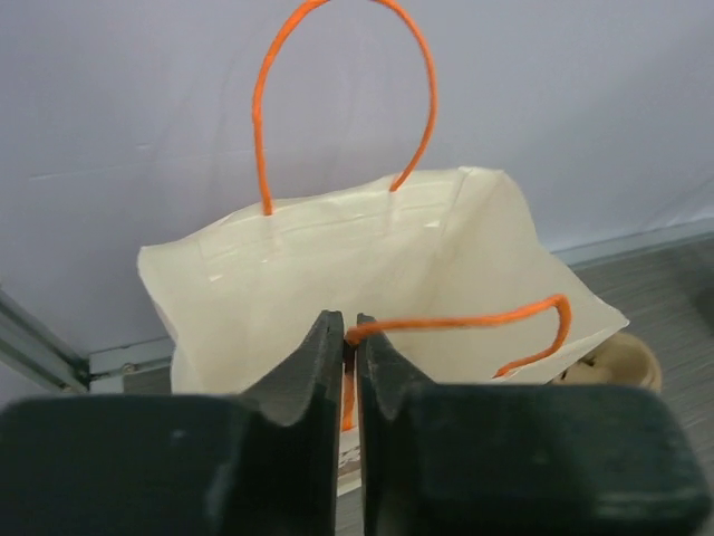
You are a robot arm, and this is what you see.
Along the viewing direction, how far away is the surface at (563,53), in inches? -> It's 12.0 inches away.
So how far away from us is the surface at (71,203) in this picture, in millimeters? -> I'd say 285 millimeters.
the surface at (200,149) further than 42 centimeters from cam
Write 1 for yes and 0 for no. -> 0
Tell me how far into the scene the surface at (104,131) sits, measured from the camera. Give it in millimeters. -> Maybe 250 millimeters.
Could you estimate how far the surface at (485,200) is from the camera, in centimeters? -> The depth is 27.2 centimeters.
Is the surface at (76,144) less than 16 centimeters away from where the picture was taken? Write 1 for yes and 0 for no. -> 0
